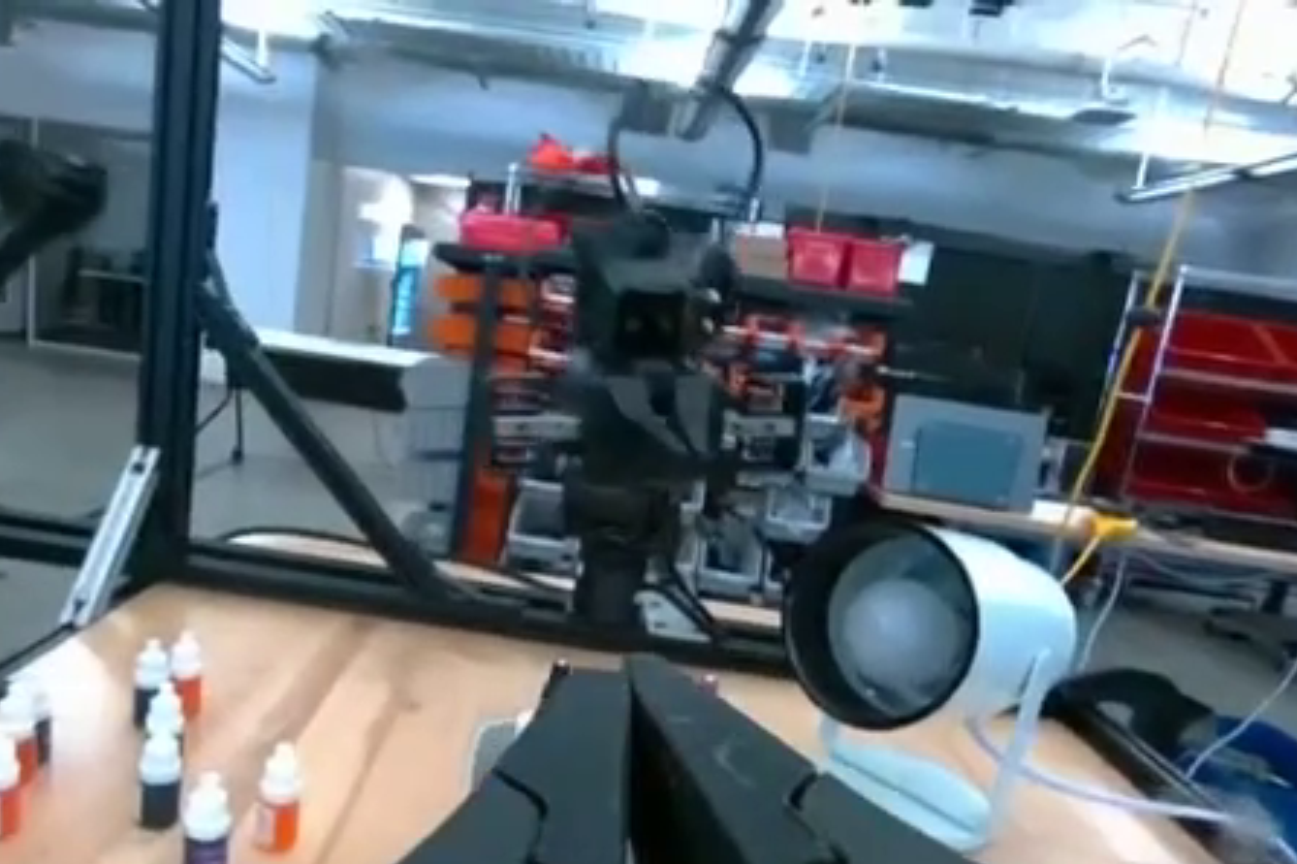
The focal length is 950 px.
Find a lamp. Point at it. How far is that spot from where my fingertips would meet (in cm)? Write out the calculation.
Where the fingertips would meet: pixel (622, 688), depth ≈ 10.9 cm
Lamp: pixel (929, 624), depth ≈ 49.3 cm
Ahead = object depth - fingertip depth = 49.3 - 10.9 = 38.4 cm
Right of the fingertips ≈ 19.8 cm
Down from the fingertips ≈ 3.2 cm
Straight-line distance = √(ahead² + right² + down²) = √(38.4² + 19.8² + 3.2²) = 43.3 cm
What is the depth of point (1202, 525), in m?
2.390
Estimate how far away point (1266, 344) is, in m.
3.712
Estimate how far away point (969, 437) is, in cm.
221.2
